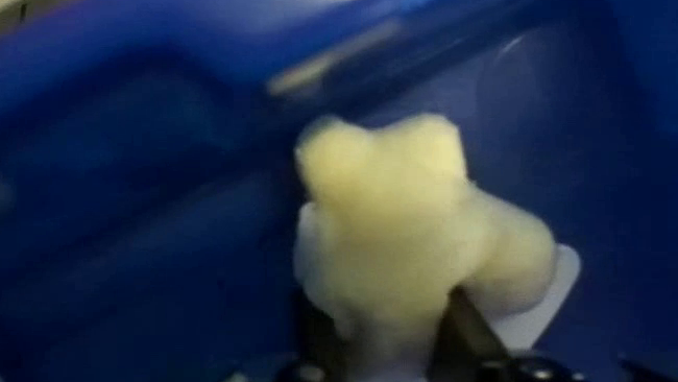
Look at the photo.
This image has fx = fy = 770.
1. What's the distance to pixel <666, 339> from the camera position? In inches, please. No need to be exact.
8 inches
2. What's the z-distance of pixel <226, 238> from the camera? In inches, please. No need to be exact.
7 inches
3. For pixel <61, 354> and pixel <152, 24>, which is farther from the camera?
pixel <61, 354>
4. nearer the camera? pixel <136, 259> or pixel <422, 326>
pixel <422, 326>
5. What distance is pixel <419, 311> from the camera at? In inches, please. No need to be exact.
6 inches
